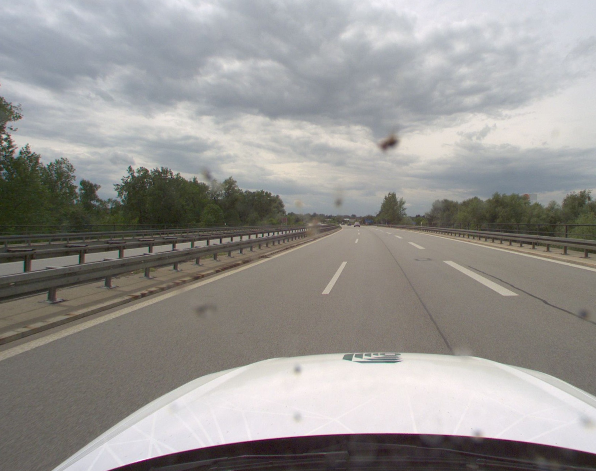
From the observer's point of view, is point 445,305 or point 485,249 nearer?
point 445,305

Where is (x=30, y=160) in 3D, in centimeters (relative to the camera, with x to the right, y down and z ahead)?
(-3150, -923, 5002)

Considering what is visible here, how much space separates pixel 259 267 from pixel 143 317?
6.73m

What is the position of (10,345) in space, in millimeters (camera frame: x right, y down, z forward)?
(-3649, 1411, 5584)

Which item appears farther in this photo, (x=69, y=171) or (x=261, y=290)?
(x=69, y=171)

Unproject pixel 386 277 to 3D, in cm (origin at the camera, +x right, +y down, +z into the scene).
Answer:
(246, 112, 936)

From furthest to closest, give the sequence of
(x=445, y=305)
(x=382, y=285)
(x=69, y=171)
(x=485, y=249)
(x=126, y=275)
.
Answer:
(x=69, y=171) → (x=485, y=249) → (x=126, y=275) → (x=382, y=285) → (x=445, y=305)

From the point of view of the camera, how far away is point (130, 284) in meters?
9.35

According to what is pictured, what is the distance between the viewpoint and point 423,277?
908 cm

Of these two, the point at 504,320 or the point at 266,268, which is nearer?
the point at 504,320

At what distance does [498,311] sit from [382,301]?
2.09 meters

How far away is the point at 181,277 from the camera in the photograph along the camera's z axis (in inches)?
415

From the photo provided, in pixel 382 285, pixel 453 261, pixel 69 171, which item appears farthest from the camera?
pixel 69 171

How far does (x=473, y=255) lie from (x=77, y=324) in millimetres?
12791

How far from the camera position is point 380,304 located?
20.9 feet

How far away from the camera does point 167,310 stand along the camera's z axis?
702cm

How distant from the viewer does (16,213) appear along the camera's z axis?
168 ft

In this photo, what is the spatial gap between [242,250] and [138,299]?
8558 mm

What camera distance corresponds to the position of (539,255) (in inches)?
486

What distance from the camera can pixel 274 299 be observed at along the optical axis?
7429mm

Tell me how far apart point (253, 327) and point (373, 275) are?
5.14 meters

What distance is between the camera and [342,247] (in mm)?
21858

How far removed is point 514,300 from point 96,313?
7.44 metres
